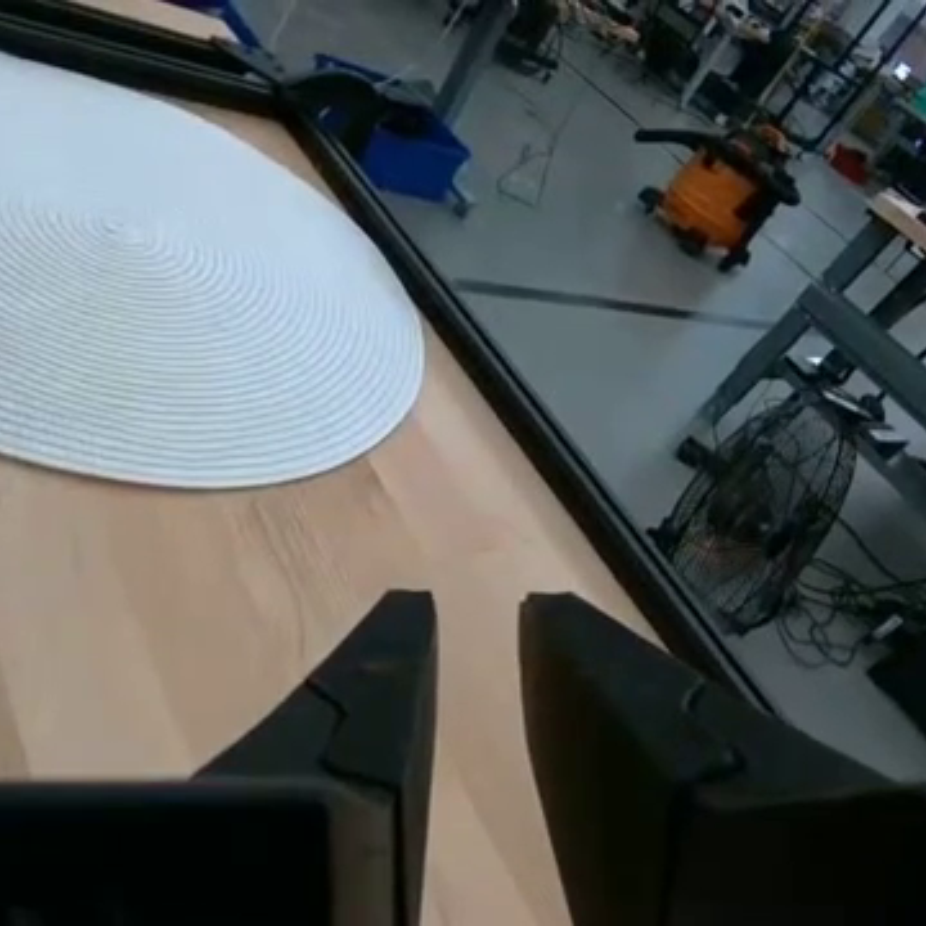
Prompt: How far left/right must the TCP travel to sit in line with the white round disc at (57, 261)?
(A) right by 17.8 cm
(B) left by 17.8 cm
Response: B

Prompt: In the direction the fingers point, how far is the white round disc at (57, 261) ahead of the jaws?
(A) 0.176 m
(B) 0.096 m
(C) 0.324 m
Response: C

